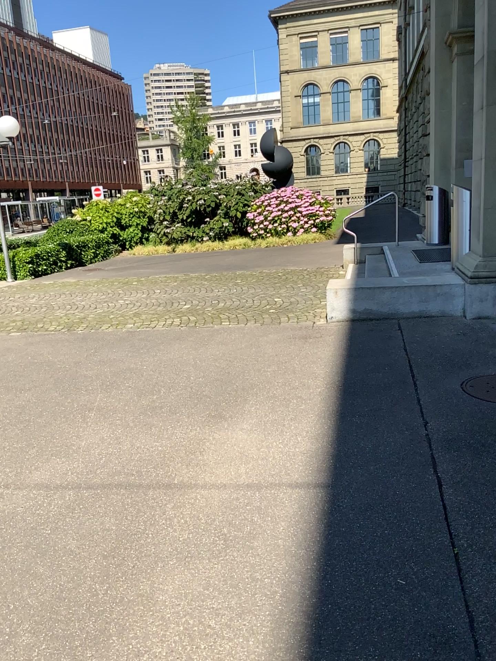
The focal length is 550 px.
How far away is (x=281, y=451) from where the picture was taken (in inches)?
132

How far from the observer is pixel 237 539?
2.52 m

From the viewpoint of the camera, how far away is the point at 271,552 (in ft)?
7.89

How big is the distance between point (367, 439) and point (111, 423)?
5.87 feet

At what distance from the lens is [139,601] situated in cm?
216

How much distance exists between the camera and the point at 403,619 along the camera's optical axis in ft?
6.48

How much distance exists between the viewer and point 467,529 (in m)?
2.45

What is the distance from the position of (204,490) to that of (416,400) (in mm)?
1754

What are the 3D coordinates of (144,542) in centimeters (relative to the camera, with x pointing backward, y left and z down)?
(-254, 47, 101)

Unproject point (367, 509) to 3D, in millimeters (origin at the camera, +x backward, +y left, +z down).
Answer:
(-2658, -580, 897)

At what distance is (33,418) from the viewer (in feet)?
13.4

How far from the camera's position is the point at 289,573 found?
226cm

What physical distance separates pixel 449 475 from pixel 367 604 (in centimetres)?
108

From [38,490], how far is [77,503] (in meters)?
0.31

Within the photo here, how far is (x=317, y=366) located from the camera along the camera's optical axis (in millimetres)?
4809

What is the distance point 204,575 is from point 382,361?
292 cm

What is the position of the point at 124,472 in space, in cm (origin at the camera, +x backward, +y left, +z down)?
(-321, 72, 87)

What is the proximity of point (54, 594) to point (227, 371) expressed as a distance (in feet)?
9.31
